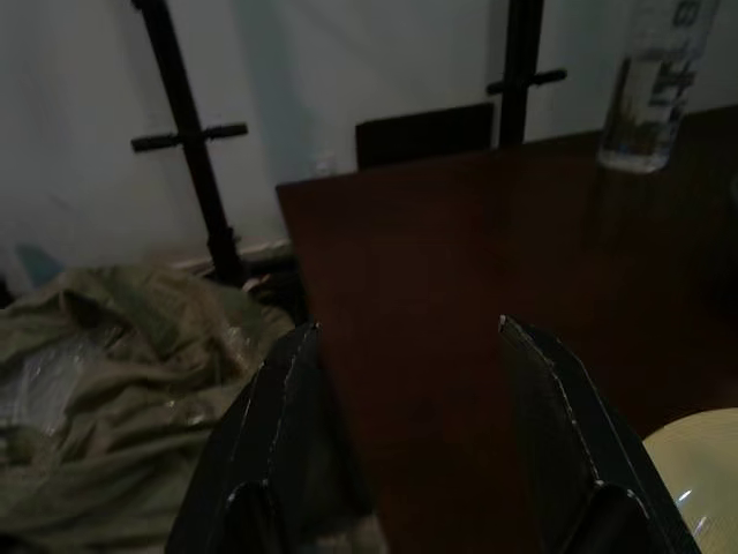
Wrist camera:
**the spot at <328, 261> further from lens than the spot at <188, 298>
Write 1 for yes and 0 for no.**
0

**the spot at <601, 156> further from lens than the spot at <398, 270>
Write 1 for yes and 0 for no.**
1

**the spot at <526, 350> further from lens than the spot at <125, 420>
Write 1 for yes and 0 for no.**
0

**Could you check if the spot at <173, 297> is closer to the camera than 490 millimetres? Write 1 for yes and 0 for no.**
0

